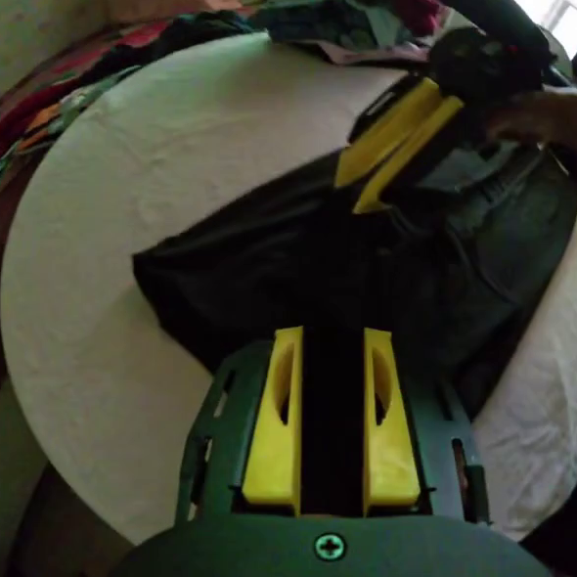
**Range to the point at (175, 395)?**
Depth: 201mm.

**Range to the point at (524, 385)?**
Depth: 206mm.

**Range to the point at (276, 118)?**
Depth: 362mm.

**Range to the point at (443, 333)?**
Depth: 220mm.

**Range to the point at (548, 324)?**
Depth: 239mm.

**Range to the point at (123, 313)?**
Depth: 231mm.

